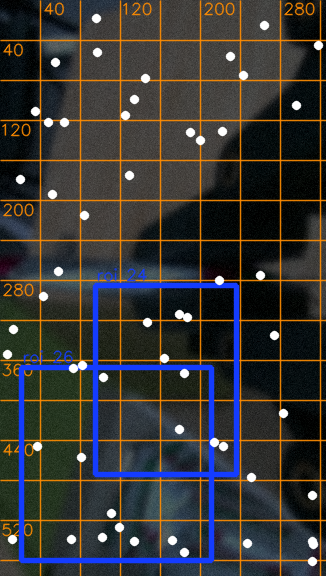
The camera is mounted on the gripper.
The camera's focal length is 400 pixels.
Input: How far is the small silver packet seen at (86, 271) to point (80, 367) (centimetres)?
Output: 11.0
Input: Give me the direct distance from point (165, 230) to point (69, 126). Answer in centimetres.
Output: 42.7
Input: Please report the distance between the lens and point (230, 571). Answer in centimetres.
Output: 18.2
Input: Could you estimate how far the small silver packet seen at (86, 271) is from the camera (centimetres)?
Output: 9.8
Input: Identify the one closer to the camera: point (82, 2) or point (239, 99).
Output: point (239, 99)
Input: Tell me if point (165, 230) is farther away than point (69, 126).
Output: No
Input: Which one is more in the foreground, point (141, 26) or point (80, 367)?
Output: point (80, 367)
